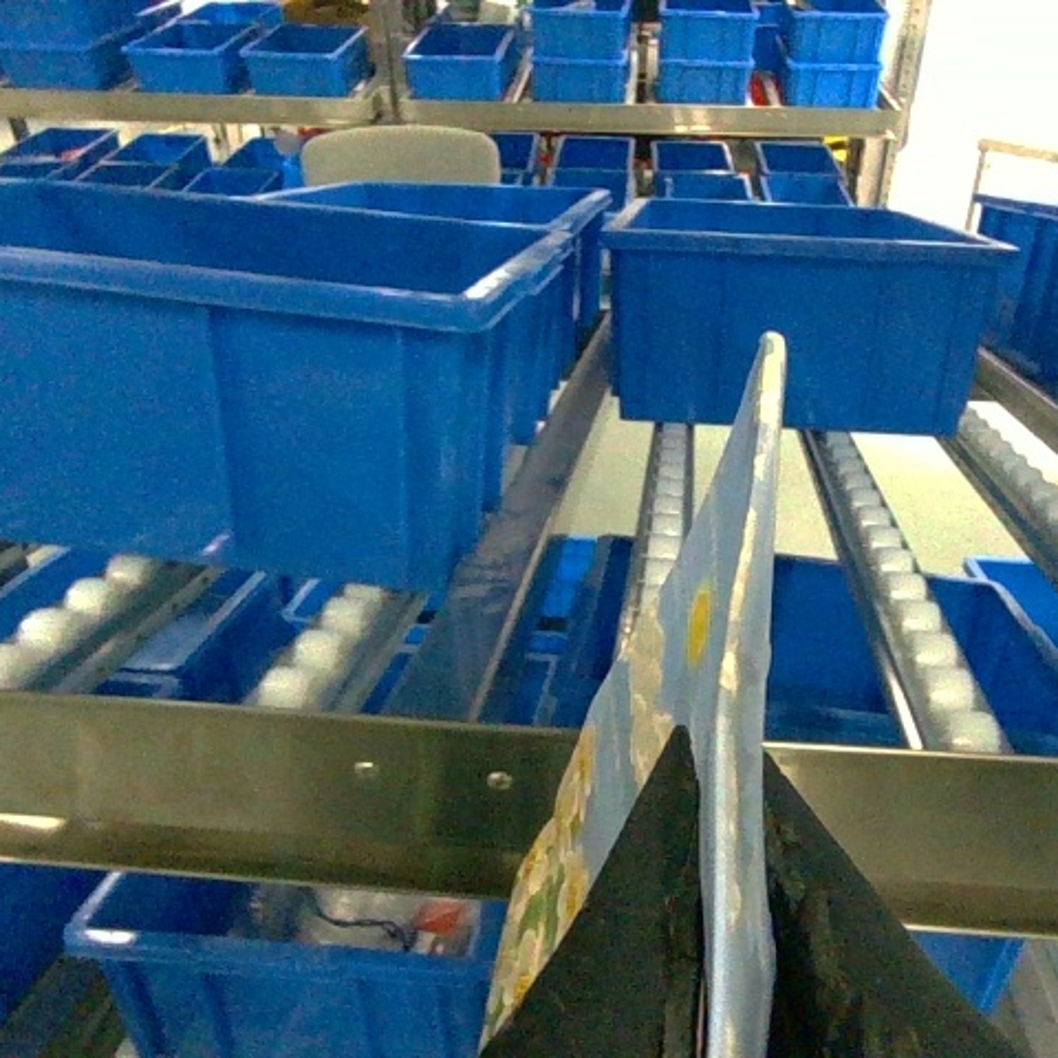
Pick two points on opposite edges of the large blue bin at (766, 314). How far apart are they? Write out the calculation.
True size ≈ 31.5 cm
Edge pixels: (616, 307), (982, 326)
Apparent size = sqrt((982 - 616)^2 + (326 - 307)^2) = 366 px
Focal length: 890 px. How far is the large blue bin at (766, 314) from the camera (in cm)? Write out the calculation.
Depth = focal length * true size / apparent size = 890 * 31.5 / 366 = 76.6 cm
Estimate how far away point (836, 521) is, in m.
0.700
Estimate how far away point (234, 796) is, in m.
0.393
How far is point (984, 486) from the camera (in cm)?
80.6
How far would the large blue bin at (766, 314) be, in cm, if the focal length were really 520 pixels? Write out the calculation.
Depth = focal length * true size / apparent size = 520 * 31.5 / 366 = 44.8 cm
